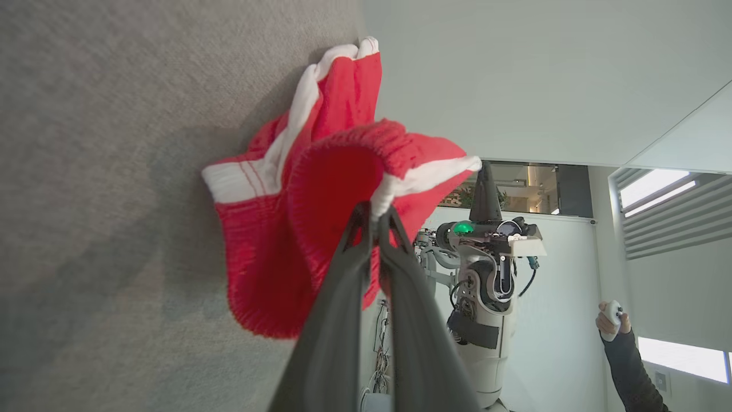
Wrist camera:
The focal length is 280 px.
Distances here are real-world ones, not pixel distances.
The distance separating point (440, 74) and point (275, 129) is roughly 77 cm.
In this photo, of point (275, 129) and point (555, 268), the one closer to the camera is point (275, 129).
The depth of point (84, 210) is 8 cm.
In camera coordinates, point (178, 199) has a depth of 11 cm.
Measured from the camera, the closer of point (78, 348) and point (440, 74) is point (78, 348).
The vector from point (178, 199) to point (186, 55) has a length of 6 cm.
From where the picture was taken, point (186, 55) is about 11 cm away.
